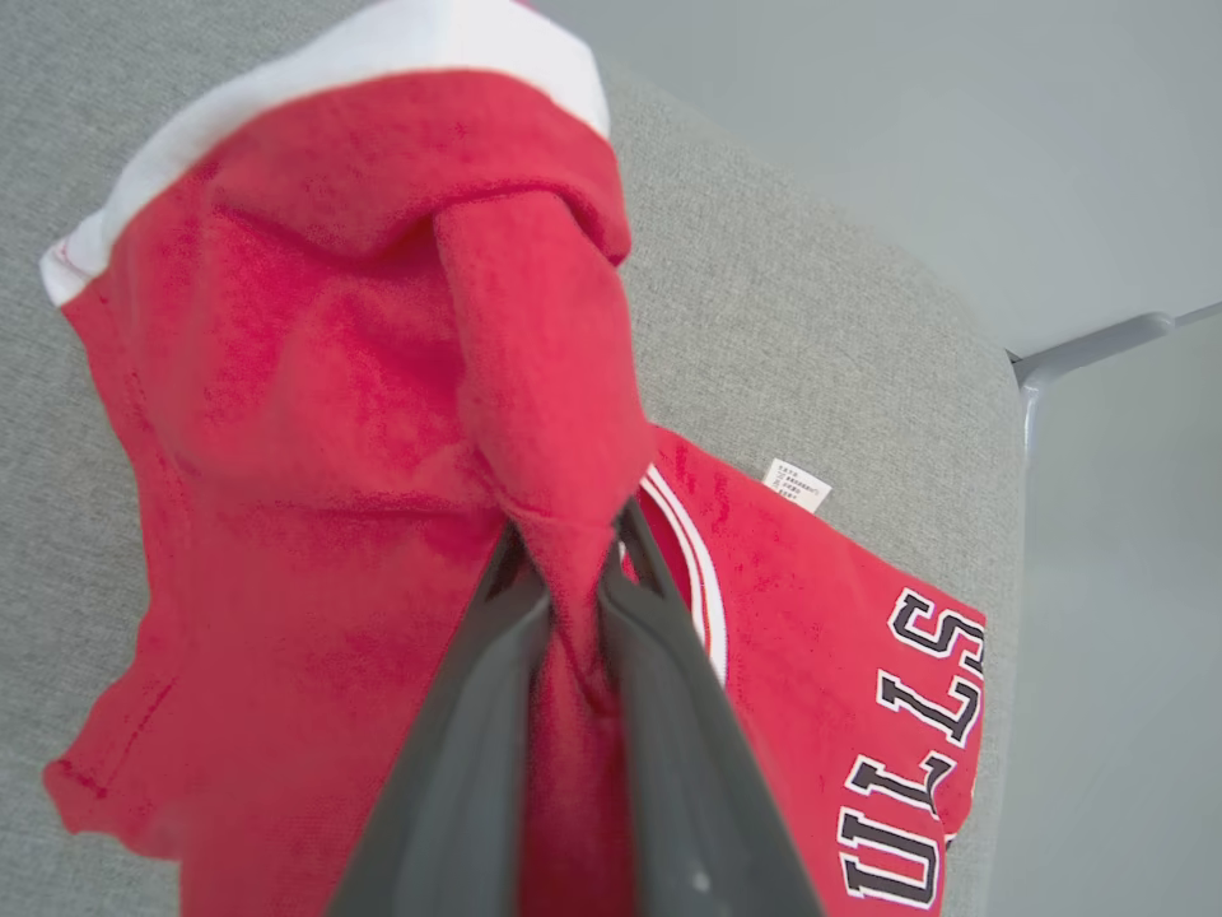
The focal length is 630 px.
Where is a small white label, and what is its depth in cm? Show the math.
Location: (794, 484)
Edge pixels: (769, 469), (823, 500)
Apparent size = sqrt((823 - 769)**2 + (500 - 469)**2) = 62 px
Real size ~ 2.5 cm
Depth = focal length * real size / apparent size = 630 * 2.5 / 62 = 25.4 cm
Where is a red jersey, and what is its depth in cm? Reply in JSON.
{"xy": [819, 636], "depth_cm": 22.1}
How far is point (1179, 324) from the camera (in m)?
0.669
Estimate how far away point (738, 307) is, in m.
0.284
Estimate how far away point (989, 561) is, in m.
0.318
